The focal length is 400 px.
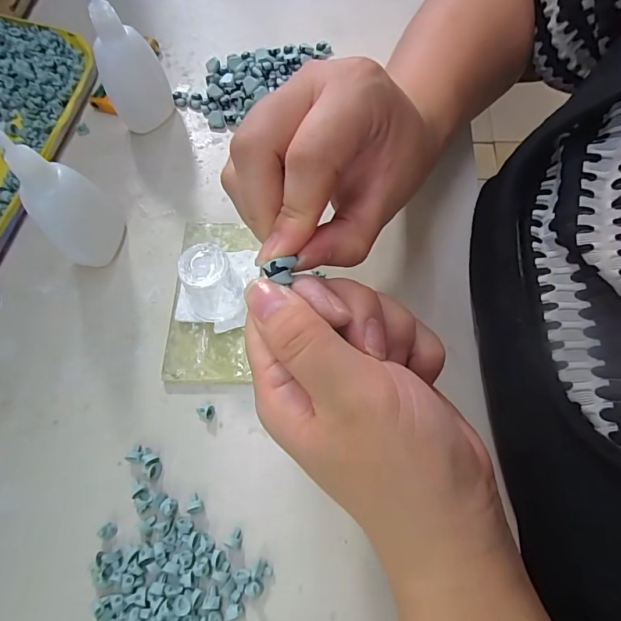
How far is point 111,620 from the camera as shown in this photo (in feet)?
0.606

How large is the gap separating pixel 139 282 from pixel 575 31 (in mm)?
306

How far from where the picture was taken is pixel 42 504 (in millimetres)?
212

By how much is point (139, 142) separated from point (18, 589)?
0.949ft

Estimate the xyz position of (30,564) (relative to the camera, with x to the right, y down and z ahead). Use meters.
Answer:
(-0.143, 0.130, 0.203)

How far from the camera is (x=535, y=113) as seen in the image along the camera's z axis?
0.390 m

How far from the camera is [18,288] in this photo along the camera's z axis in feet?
0.838

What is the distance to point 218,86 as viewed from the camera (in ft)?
1.010

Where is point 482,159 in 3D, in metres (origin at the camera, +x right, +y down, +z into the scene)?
(0.182, -0.161, 0.421)

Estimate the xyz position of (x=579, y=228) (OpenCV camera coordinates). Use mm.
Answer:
(114, -35, 169)

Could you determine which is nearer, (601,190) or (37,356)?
(601,190)

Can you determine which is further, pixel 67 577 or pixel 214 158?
pixel 214 158

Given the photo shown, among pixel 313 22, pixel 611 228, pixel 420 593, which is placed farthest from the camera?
pixel 313 22

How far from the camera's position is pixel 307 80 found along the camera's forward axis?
0.145m

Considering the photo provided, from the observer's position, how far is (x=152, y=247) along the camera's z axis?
0.267 metres

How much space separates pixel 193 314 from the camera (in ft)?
0.782

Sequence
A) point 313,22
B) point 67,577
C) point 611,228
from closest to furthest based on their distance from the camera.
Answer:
point 611,228 < point 67,577 < point 313,22

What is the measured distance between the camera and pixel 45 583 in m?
0.200

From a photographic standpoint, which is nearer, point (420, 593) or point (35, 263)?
point (420, 593)

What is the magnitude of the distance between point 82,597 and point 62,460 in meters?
0.067

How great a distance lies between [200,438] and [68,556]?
0.277ft

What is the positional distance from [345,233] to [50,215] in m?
0.174

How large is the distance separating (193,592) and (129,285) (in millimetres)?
175
